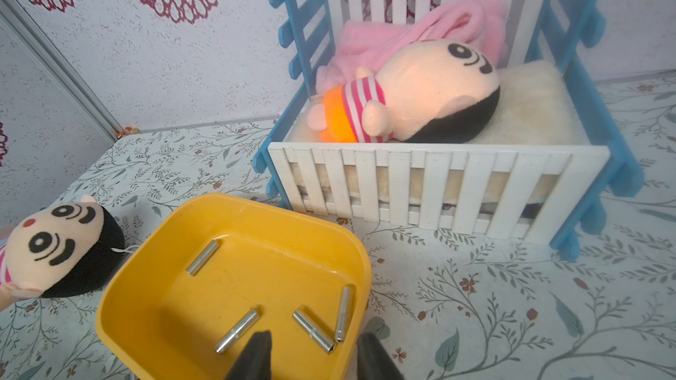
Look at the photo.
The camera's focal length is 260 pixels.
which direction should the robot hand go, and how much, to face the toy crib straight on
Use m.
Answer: The lateral and vertical move bringing the gripper in line with the toy crib is 0.196 m to the right and 0.026 m up.
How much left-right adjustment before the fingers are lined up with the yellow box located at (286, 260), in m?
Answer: The lateral shift required before the jaws line up with the yellow box is 0.032 m to the left.
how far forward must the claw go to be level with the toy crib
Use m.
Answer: In the gripper's forward direction, the gap from the tips to the toy crib measures 0.111 m.
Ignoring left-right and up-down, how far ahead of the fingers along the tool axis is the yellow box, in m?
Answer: Looking down the gripper's axis, the fingertips are behind the yellow box by 0.178 m.
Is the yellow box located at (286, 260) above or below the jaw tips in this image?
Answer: In the image, the yellow box located at (286, 260) is above the jaw tips.
